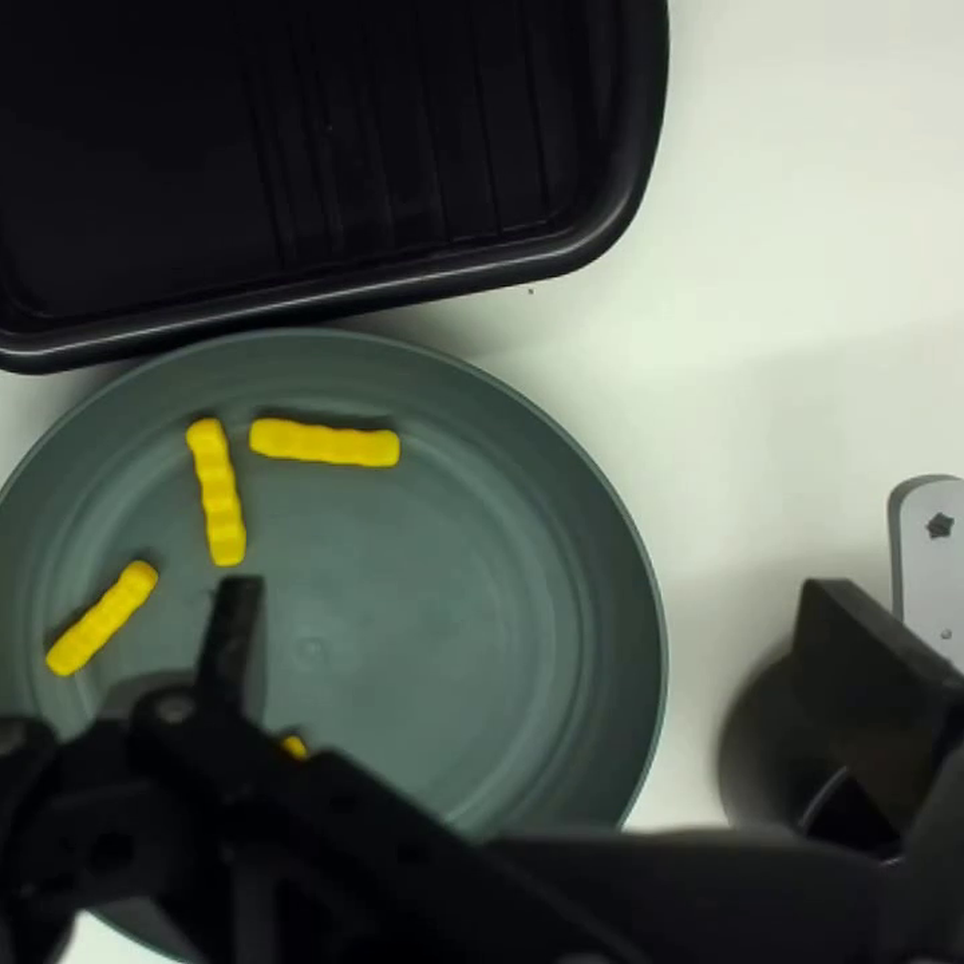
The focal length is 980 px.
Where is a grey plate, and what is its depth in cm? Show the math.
Position in the image: (466, 633)
Edges: (7, 487), (662, 643)
Size in pixels = sqrt((662 - 7)^2 + (643 - 487)^2) = 673 px
Actual size: about 23.2 cm
Depth = focal length * actual size / size in pixels = 980 * 23.2 / 673 = 33.8 cm
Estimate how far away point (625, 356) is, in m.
0.35
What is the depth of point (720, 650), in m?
0.38
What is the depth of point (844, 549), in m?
0.37
